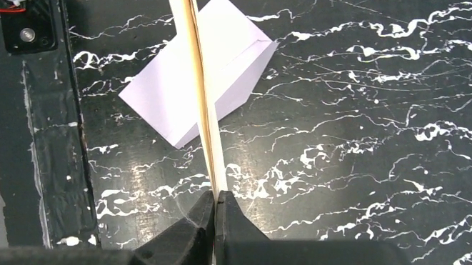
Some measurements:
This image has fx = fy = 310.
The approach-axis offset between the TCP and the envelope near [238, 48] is 34.8 centimetres.
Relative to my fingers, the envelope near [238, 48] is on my right.
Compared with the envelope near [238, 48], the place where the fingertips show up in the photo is lower.
